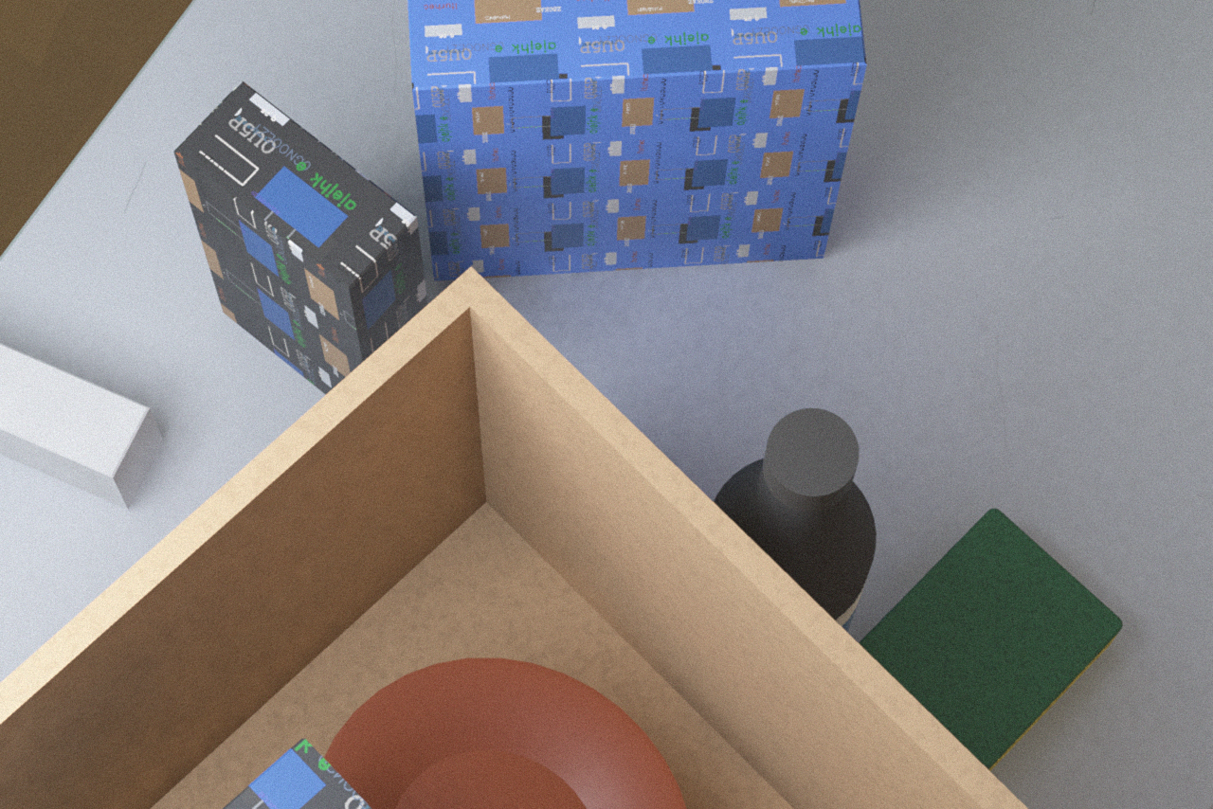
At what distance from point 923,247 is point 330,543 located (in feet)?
1.008

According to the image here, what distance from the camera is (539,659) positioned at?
114.5cm

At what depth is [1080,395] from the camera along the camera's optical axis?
3.896 ft

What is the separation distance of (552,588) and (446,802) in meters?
0.137

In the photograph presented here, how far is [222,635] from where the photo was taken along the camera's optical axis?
102.4 cm

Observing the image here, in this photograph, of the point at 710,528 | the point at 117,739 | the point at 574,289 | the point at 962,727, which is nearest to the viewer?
the point at 710,528

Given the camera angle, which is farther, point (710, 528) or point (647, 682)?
point (647, 682)

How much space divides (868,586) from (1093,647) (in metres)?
0.093

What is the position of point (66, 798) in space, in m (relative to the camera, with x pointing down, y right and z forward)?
(0.139, -0.191, 1.027)

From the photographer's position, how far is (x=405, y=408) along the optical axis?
0.990m

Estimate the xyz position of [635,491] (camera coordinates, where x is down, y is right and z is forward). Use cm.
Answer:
(2.9, 1.0, 96.5)

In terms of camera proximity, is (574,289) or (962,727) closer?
(962,727)

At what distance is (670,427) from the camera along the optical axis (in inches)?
46.47

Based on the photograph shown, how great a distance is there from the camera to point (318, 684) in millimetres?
1140

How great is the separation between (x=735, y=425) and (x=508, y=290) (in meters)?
0.110

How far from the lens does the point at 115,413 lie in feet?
3.717

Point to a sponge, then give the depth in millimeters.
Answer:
(992, 637), 1126 millimeters

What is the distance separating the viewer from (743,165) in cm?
110.9
